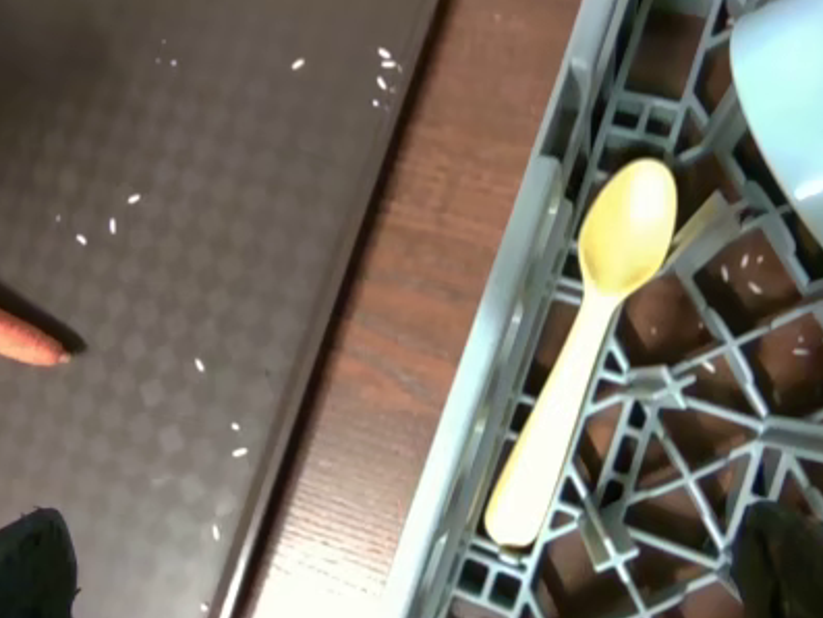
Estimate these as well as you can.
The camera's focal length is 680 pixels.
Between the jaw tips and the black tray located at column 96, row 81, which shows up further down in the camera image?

The jaw tips.

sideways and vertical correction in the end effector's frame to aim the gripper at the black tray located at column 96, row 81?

0.159 m to the left, 0.038 m up.

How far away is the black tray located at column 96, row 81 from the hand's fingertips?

approx 0.344 m

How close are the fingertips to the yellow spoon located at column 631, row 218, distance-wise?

Roughly 0.199 m.

